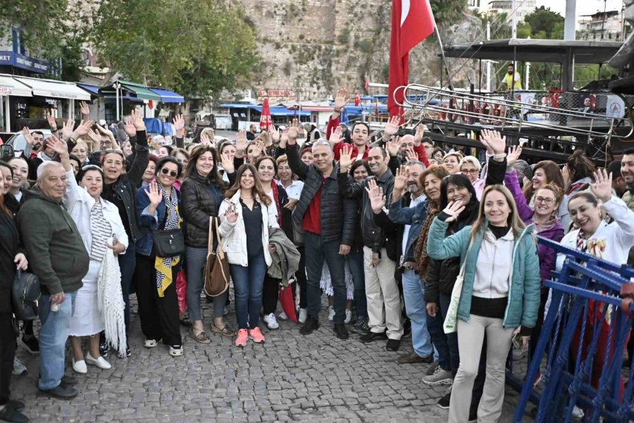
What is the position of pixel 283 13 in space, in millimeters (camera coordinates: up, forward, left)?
(19581, 64438, 3304)

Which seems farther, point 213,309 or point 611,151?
point 611,151

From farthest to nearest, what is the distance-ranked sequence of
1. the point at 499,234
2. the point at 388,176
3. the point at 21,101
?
the point at 21,101
the point at 388,176
the point at 499,234

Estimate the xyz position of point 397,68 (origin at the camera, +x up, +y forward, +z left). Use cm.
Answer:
(219, 998, -123)

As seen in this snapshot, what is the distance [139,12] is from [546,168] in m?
22.3

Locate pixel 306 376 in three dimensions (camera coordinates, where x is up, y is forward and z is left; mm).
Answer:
(-1381, 5457, 91)

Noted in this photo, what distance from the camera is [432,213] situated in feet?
17.0

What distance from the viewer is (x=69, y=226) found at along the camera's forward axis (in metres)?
4.91

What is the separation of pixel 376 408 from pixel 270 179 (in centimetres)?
277

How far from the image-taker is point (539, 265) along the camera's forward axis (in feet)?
14.4

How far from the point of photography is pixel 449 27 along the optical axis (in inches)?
1907

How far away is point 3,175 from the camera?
4539 mm

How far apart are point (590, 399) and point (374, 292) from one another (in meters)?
2.74

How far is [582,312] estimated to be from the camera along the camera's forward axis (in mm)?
4141

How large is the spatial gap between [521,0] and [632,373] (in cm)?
1729

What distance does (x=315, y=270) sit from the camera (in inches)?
265

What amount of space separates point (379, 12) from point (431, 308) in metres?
61.8

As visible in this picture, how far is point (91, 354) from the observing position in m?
5.61

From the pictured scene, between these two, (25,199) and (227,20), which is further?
(227,20)

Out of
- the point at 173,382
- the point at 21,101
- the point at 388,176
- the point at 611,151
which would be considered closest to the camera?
the point at 173,382

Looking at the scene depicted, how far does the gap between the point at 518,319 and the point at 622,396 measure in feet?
2.47

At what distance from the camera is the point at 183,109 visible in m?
41.4

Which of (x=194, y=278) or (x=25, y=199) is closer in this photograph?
(x=25, y=199)
